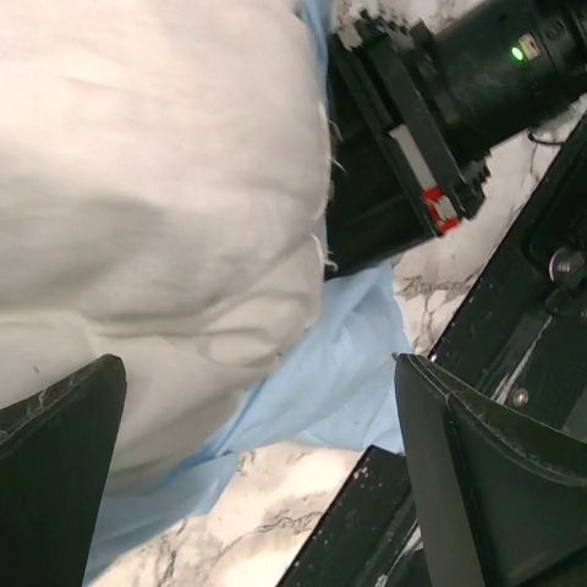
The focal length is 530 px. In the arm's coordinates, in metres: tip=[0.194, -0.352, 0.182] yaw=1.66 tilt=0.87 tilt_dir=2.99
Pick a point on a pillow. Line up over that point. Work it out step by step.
Pillow: pixel (132, 195)
Spot straight below the gripper: (248, 356)
Gap right in the picture ≈ -0.035 m
Gap up in the picture ≈ 0.045 m
Picture right, in the arm's axes = (cos(yaw), sin(yaw)) = (cos(1.66), sin(1.66)) = (-0.089, 0.996)
Picture up, in the arm's axes = (-sin(yaw), cos(yaw)) = (-0.996, -0.089)
Move = gap right × picture right + gap up × picture up = -0.035 × (-0.089, 0.996) + 0.045 × (-0.996, -0.089) = (-0.042, -0.039) m
Target = tip + move = (0.194, -0.352) + (-0.042, -0.039) = (0.152, -0.391) m
Distance to move = √((-0.042)² + (-0.039)²) = 0.057 m
Lined up to begin with (within 0.02 m)? 0.057 ≥ 0.02, so no
